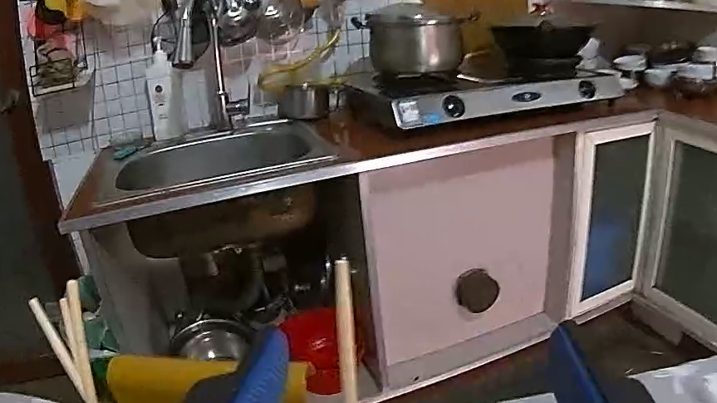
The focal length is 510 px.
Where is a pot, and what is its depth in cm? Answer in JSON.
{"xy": [414, 40], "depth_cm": 118.4}
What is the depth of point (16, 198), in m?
1.202
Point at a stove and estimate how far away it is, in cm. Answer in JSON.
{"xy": [386, 100], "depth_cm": 112.2}
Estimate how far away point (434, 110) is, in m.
1.130
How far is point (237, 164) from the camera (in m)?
1.063
